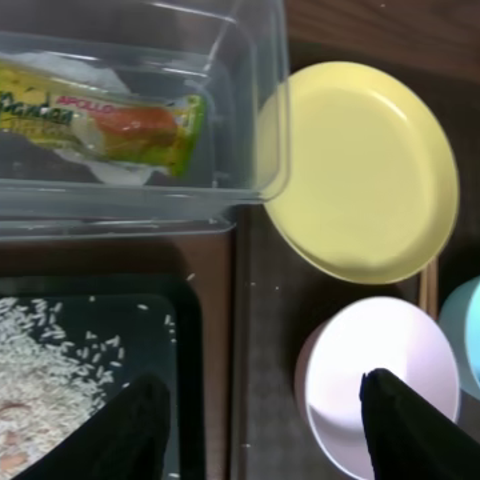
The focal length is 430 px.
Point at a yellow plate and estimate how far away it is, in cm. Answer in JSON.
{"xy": [362, 211], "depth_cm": 35.6}
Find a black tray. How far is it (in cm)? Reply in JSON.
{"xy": [111, 315], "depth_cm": 28.2}
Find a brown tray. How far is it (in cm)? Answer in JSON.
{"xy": [288, 298], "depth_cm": 32.5}
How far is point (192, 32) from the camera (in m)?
0.288
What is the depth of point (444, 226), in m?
0.360
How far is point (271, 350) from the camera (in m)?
0.313
